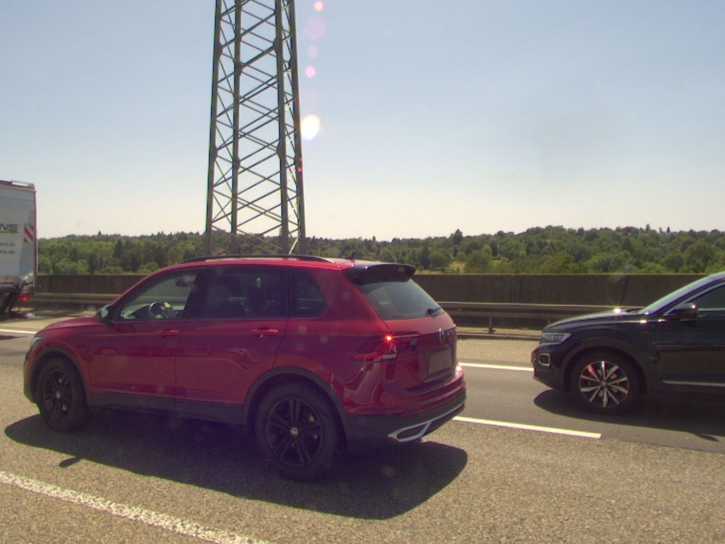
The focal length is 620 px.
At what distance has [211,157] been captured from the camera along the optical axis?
4593 centimetres

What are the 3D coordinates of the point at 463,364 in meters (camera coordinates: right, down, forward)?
(0.83, 0.74, 5.37)

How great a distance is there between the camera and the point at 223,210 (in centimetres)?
4865

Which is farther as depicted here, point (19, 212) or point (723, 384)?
point (19, 212)

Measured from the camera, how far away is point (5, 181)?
45.9ft

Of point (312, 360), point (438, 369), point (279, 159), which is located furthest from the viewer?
point (279, 159)

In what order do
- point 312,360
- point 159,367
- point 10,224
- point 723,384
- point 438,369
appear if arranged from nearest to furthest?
point 312,360 < point 438,369 < point 159,367 < point 723,384 < point 10,224

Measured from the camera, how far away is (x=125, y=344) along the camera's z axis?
5174 mm

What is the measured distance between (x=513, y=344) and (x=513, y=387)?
5526 millimetres

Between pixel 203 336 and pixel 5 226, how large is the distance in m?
11.7

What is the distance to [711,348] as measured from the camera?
21.6 ft

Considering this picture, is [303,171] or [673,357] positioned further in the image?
[303,171]

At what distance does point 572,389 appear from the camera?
7.23 m

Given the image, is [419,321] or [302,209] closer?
[419,321]

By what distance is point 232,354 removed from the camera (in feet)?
15.4

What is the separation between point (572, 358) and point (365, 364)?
364cm

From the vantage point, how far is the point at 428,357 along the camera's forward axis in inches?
179

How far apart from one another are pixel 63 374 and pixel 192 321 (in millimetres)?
1740

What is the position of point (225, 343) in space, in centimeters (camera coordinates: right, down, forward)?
(-108, 53, 474)

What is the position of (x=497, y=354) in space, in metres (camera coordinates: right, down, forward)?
(2.51, 1.50, 12.18)

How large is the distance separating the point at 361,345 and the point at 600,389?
371cm

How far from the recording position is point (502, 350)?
1266 cm

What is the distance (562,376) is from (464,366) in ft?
7.56
